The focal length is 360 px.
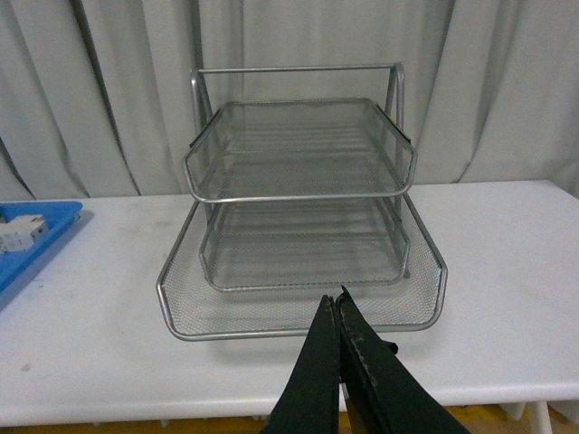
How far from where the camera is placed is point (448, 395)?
0.363 m

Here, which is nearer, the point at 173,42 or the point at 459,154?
the point at 173,42

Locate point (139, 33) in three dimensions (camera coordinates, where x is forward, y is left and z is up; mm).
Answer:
(579, 244, 306)

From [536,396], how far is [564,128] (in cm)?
54.6

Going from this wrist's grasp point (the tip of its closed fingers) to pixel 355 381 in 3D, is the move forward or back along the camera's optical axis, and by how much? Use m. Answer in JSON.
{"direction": "back", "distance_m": 0.027}

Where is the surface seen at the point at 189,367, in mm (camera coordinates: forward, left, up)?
(401, 112, -164)

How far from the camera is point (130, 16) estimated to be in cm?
56.5

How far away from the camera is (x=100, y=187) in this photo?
746 millimetres

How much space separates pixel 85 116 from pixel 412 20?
23.33 inches

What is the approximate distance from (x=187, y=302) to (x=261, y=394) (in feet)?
0.405

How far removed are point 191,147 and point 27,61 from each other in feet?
1.313

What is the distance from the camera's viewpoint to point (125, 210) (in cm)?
71.9

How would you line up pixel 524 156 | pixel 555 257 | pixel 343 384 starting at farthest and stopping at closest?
pixel 524 156
pixel 555 257
pixel 343 384

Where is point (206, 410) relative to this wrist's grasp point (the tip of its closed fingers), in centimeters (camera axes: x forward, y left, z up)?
(25.7, 9.1, -16.6)

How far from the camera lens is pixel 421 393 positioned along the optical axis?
64 mm

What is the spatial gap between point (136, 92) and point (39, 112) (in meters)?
0.185

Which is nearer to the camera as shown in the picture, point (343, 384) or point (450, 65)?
point (343, 384)

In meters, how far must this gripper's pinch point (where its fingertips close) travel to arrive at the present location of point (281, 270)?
0.441

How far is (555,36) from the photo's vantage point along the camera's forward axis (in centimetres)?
57.7

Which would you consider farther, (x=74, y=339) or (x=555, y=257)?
(x=555, y=257)

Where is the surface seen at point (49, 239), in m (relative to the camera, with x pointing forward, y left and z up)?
(0.596, 0.402, -0.030)

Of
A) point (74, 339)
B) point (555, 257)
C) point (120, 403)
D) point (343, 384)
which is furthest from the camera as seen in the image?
point (555, 257)

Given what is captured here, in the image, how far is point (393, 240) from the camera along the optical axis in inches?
19.23

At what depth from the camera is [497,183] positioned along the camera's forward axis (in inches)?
30.30

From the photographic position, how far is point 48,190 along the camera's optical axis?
748mm

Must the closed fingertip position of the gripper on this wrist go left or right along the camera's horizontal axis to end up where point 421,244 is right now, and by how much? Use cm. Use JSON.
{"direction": "right", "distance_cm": 13.3}

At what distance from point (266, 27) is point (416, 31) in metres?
0.247
